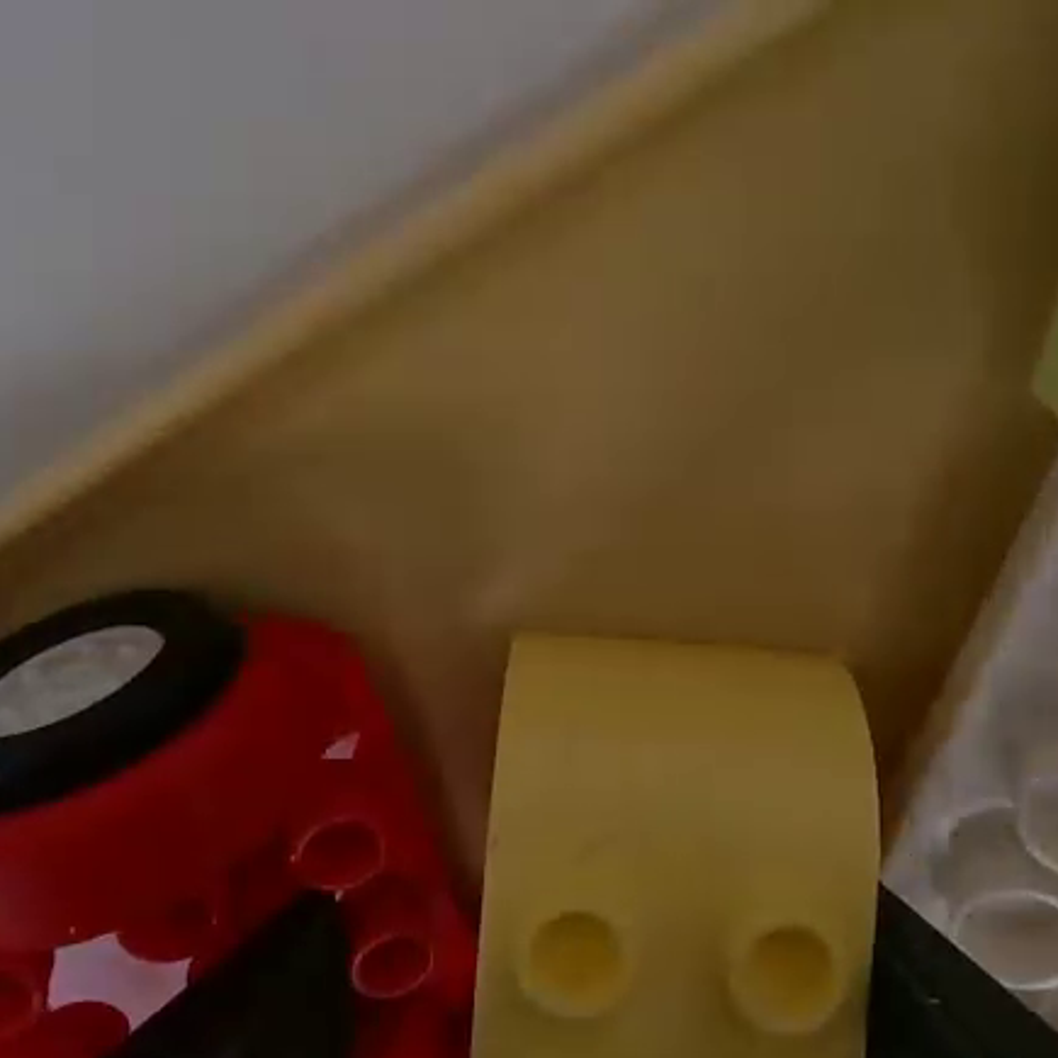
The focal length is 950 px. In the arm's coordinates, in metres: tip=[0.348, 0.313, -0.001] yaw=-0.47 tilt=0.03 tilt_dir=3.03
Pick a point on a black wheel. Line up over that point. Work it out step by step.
Black wheel: at (74, 701)
Spot straight below the gripper: (585, 937)
Error right in the picture ≈ -0.041 m
Error up in the picture ≈ 0.032 m
Picture right, in the arm's axes = (cos(yaw), sin(yaw)) = (cos(-0.47), sin(-0.47)) = (0.892, -0.453)
Picture up, in the arm's axes = (-sin(yaw), cos(yaw)) = (0.453, 0.892)
Move = error right · picture right + error up · picture up = -0.041 · (0.892, -0.453) + 0.032 · (0.453, 0.892) = (-0.022, 0.047) m
New position = tip + move = (0.348, 0.313) + (-0.022, 0.047) = (0.326, 0.360) m
Length of the move = √((-0.022)² + 0.047²) = 0.052 m
Lined up before the move (within 0.02 m)? 0.052 ≥ 0.02, so no
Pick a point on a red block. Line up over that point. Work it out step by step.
Red block: at (244, 779)
Spot straight below the gripper: (585, 937)
Error right in the picture ≈ -0.028 m
Error up in the picture ≈ 0.026 m
Picture right, in the arm's axes = (cos(yaw), sin(yaw)) = (cos(-0.47), sin(-0.47)) = (0.892, -0.453)
Picture up, in the arm's axes = (-sin(yaw), cos(yaw)) = (0.453, 0.892)
Move = error right · picture right + error up · picture up = -0.028 · (0.892, -0.453) + 0.026 · (0.453, 0.892) = (-0.013, 0.036) m
New position = tip + move = (0.348, 0.313) + (-0.013, 0.036) = (0.335, 0.349) m
Length of the move = √((-0.013)² + 0.036²) = 0.038 m
Lined up before the move (within 0.02 m)? 0.038 ≥ 0.02, so no
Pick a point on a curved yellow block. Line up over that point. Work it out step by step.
Curved yellow block: at (679, 757)
Spot straight below the gripper: (585, 937)
Error right in the picture ≈ 0.008 m
Error up in the picture ≈ 0.026 m
Picture right, in the arm's axes = (cos(yaw), sin(yaw)) = (cos(-0.47), sin(-0.47)) = (0.892, -0.453)
Picture up, in the arm's axes = (-sin(yaw), cos(yaw)) = (0.453, 0.892)
Move = error right · picture right + error up · picture up = 0.008 · (0.892, -0.453) + 0.026 · (0.453, 0.892) = (0.019, 0.020) m
New position = tip + move = (0.348, 0.313) + (0.019, 0.020) = (0.367, 0.333) m
Length of the move = √(0.019² + 0.020²) = 0.028 m
Lined up before the move (within 0.02 m)? 0.028 ≥ 0.02, so no
